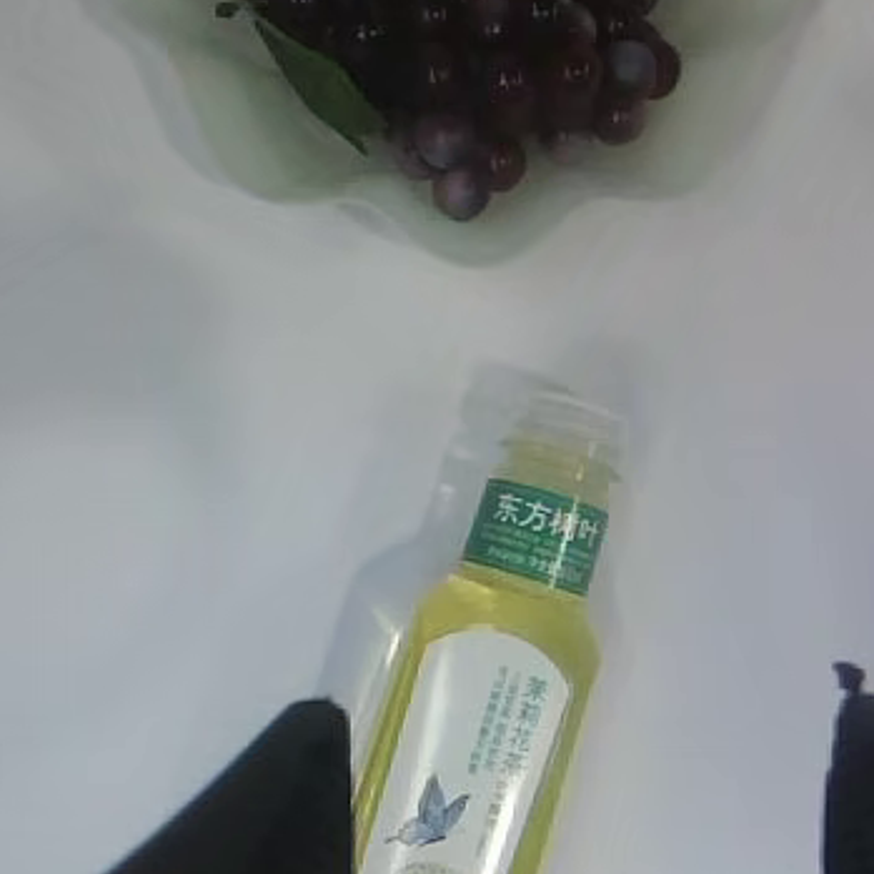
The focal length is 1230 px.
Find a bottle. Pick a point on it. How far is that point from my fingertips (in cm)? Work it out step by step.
Where the fingertips would meet: at (592, 786), depth ≈ 12.0 cm
Bottle: at (472, 747), depth ≈ 34.9 cm
Ahead = object depth - fingertip depth = 34.9 - 12.0 = 22.9 cm
Right of the fingertips ≈ -3.0 cm
Down from the fingertips ≈ 4.9 cm
Straight-line distance = sqrt(ahead^2 + right^2 + down^2) = sqrt(22.9^2 + (-3.0)^2 + 4.9^2) = 23.6 cm
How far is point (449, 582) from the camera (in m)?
0.373
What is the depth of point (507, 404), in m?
0.422
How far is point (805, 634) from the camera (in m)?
0.423
